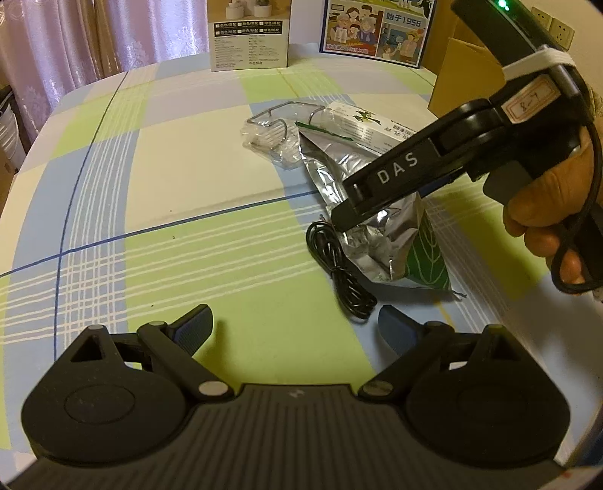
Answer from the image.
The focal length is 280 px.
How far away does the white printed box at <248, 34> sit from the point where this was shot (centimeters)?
35.7 centimeters from the camera.
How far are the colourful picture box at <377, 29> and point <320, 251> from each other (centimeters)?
approx 51.5 centimeters
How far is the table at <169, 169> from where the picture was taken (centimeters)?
I'd say 25.6 centimeters.
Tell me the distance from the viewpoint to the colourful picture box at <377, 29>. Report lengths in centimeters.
Looks like 43.6 centimeters.
